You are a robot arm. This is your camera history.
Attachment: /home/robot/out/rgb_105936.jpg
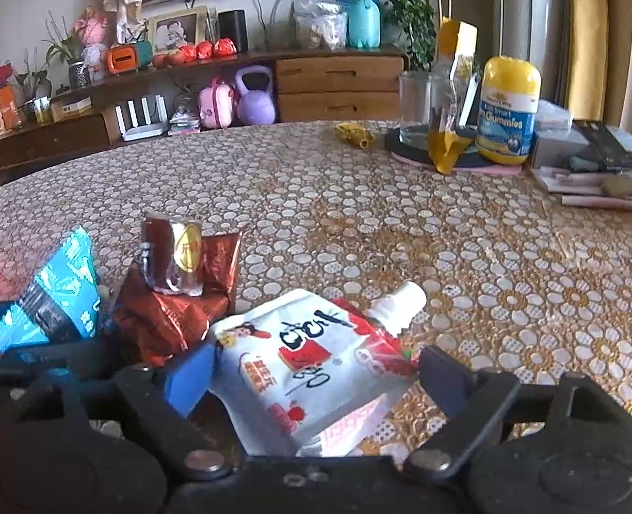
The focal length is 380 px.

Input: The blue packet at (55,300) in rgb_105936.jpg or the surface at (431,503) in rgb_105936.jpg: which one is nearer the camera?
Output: The surface at (431,503) in rgb_105936.jpg
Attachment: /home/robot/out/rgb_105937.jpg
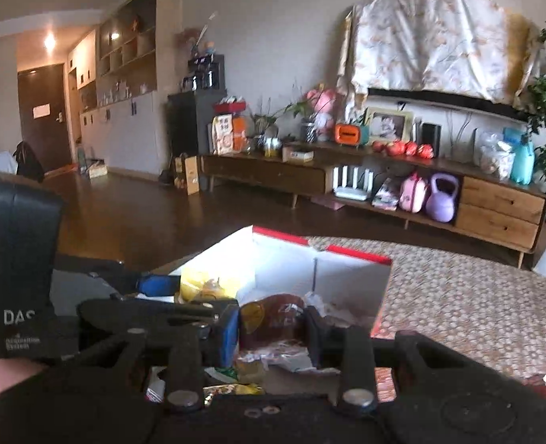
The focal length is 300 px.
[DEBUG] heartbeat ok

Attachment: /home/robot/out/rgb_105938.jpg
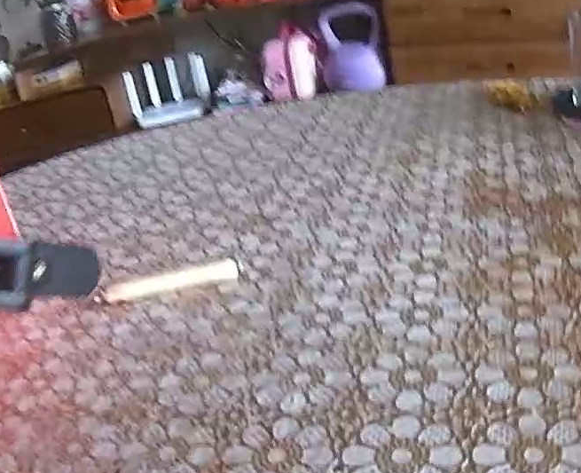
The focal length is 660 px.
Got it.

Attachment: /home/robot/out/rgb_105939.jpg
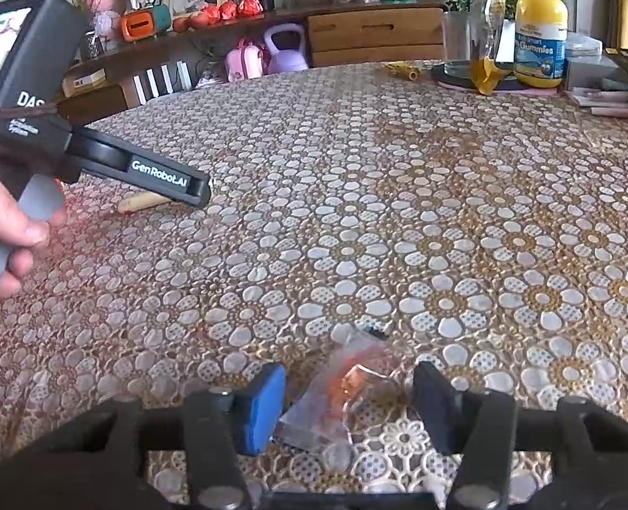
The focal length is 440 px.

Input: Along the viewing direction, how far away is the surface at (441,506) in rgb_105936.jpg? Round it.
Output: About 5 cm
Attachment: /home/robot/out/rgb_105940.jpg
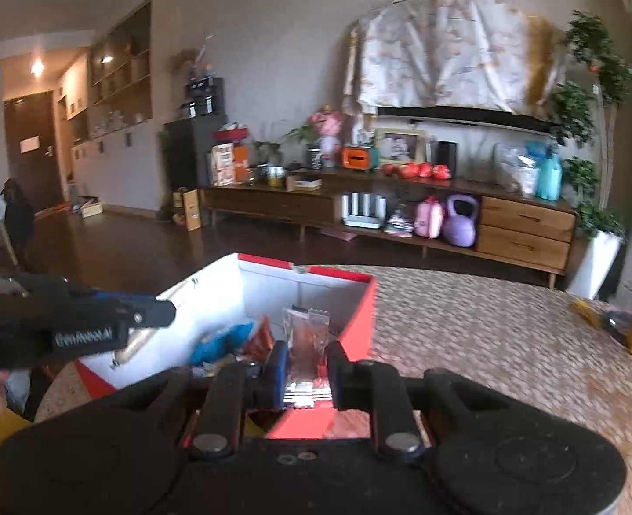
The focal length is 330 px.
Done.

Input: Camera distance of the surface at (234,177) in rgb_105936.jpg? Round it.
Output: About 37 cm
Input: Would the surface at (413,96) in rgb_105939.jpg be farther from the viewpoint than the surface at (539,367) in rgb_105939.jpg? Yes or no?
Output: Yes
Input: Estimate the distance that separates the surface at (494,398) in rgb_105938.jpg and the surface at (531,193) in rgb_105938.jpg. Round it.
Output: About 19 cm
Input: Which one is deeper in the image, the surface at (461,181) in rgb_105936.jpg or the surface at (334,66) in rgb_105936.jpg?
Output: The surface at (334,66) in rgb_105936.jpg
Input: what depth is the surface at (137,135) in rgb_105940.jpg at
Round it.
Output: About 271 cm
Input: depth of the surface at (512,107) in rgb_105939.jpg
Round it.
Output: About 39 cm
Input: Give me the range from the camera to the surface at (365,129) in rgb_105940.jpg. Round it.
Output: About 184 cm
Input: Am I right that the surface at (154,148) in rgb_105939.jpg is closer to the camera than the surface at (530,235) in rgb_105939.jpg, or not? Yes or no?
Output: No
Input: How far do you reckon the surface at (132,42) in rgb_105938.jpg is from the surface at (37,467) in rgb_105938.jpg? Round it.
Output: About 185 cm
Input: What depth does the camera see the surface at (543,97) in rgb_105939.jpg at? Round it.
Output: About 41 cm
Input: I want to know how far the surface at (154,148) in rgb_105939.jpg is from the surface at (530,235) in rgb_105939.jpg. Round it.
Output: About 37 cm
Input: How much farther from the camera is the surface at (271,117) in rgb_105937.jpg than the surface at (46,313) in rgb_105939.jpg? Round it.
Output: 205 cm
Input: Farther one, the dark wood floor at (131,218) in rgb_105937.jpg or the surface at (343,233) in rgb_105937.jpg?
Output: The dark wood floor at (131,218) in rgb_105937.jpg
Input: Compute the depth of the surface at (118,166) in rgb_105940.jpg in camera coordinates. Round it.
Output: About 306 cm
